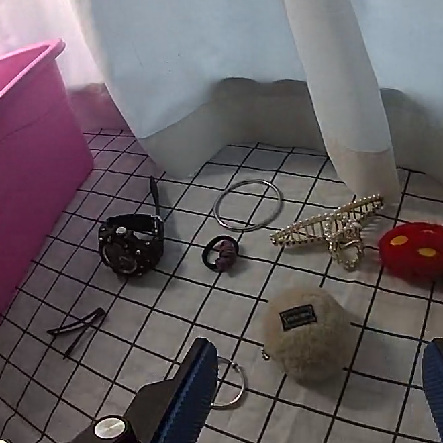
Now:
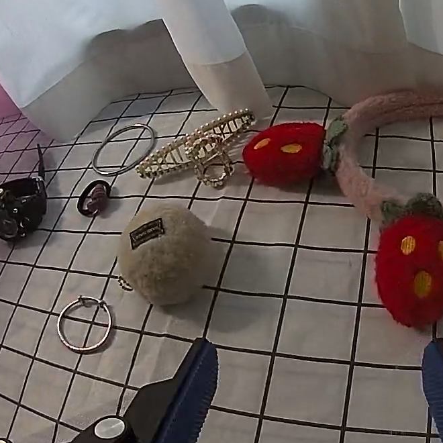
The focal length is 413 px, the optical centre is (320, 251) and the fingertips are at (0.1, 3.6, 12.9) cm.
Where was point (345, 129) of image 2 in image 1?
out of view
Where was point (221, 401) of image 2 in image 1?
out of view
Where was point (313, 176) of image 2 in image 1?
[437, 276]
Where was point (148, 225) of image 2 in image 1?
[300, 309]
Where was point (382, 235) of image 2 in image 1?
out of view
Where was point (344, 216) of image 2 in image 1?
out of view
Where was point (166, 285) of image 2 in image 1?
[313, 368]
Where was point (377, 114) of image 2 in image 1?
out of view
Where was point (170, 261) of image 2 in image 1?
[321, 349]
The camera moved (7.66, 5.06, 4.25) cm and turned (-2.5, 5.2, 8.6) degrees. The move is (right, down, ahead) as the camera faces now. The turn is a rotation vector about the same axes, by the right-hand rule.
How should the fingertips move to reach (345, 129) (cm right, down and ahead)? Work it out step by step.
In image 1: out of view, so can't triangulate
Depth ≈ 28.9 cm
Right of the camera ≈ 1.8 cm
Down from the camera ≈ -8.7 cm
Offset = (right, down, depth) - fingertips = (1.8, -8.7, 28.9) - (0.1, 3.6, 12.9) = (1.7, -12.3, 16.0) cm
Between the fingers? no
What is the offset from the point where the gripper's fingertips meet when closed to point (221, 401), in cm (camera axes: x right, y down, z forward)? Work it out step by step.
In image 1: out of view, so can't triangulate
Depth ≈ 23.0 cm
Right of the camera ≈ -5.9 cm
Down from the camera ≈ 8.9 cm
Offset = (right, down, depth) - fingertips = (-5.9, 8.9, 23.0) - (0.1, 3.6, 12.9) = (-6.0, 5.3, 10.1) cm
Between the fingers? no
